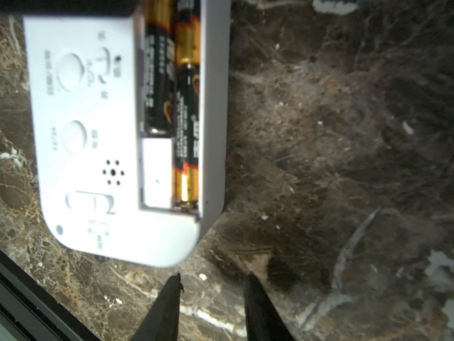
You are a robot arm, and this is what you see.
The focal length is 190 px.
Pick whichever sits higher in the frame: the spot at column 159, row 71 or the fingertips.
the spot at column 159, row 71

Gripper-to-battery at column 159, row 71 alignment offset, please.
1.7 centimetres left, then 8.8 centimetres up

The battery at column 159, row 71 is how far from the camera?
6.3 centimetres

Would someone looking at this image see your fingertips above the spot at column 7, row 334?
yes

